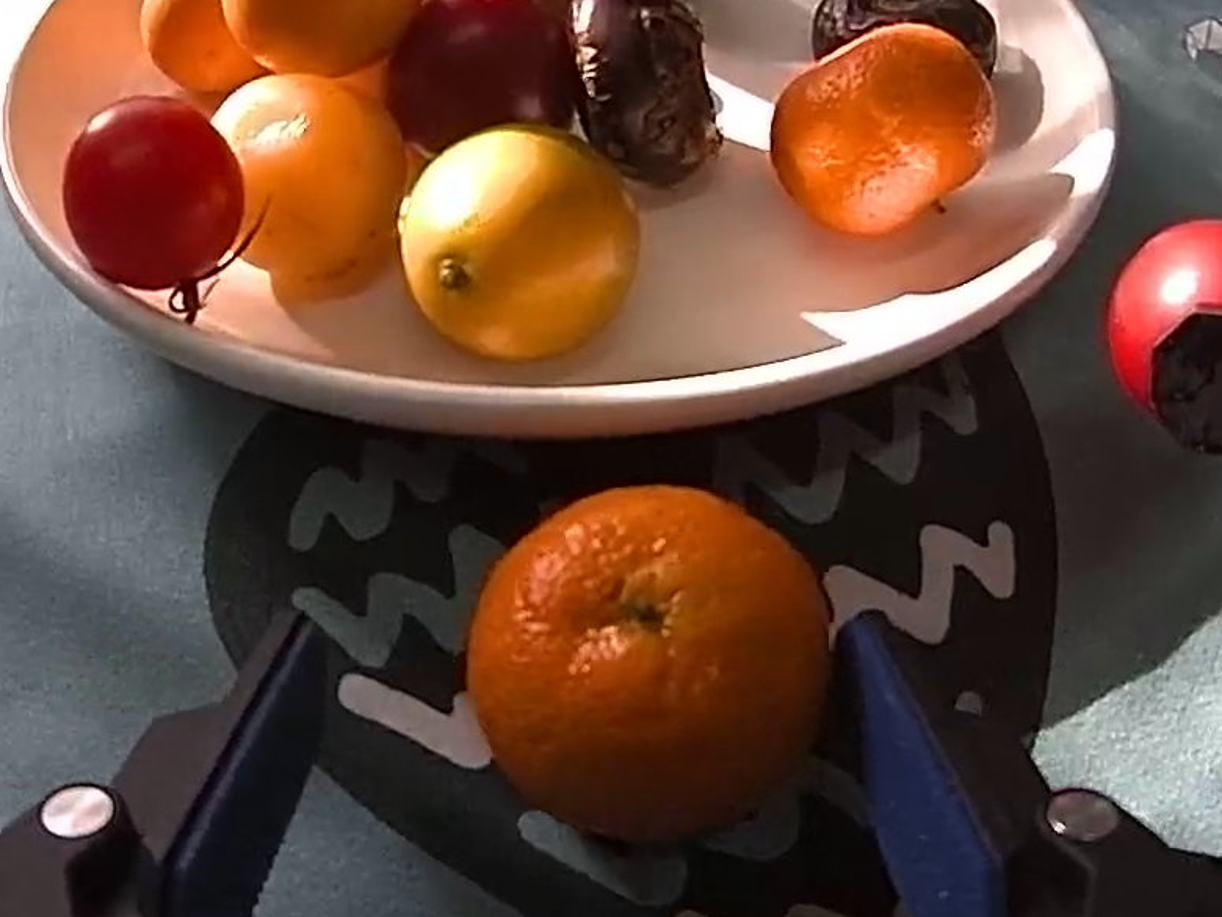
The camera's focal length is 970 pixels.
Question: On the screen, to get to the plate at (755, 311), which vertical direction does the orange at (652, 637) need to take?
A) up
B) down
Answer: A

Question: To put the orange at (652, 637) where the small red tomato at (1191, 268) is, should it go right or left in the photo?
A) right
B) left
Answer: A

Question: Check this for me: is the orange at (652, 637) narrower than 2 centimetres?
A) No
B) Yes
Answer: A

Question: where is the plate at (755, 311) relative to the small red tomato at (1191, 268) in camera left/right, up/down, forward/back terms?
A) left 5.0 centimetres; down 0.3 centimetres; forward 6.3 centimetres
B) right 5.0 centimetres; down 0.3 centimetres; forward 6.3 centimetres
Answer: A

Question: With respect to the orange at (652, 637), where is the plate at (755, 311) in depth from the camera: farther or closer?
A) farther
B) closer
Answer: A

